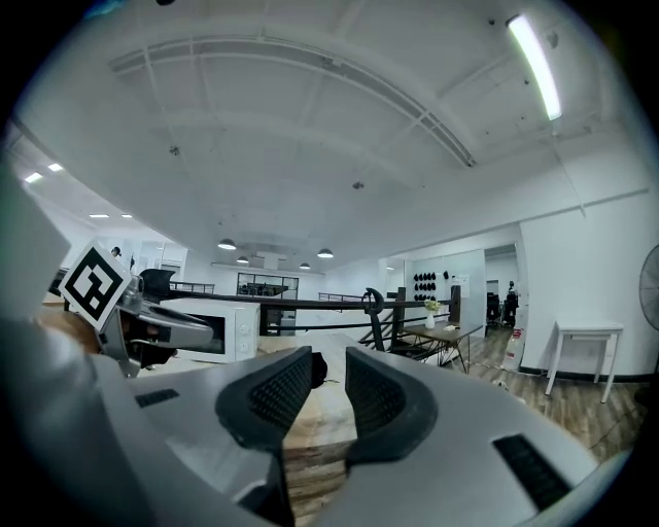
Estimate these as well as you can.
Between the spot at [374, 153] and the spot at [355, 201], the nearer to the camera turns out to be the spot at [374, 153].
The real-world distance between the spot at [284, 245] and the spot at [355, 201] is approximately 3.67 m.
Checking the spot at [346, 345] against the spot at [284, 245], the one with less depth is the spot at [346, 345].
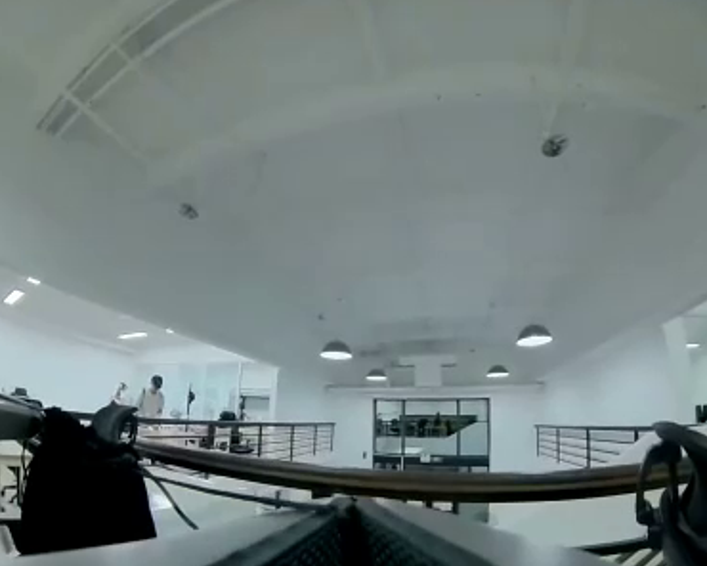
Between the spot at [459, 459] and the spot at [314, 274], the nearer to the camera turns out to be the spot at [314, 274].
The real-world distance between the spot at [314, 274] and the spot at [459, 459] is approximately 5.80 m.
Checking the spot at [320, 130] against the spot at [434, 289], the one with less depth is the spot at [320, 130].
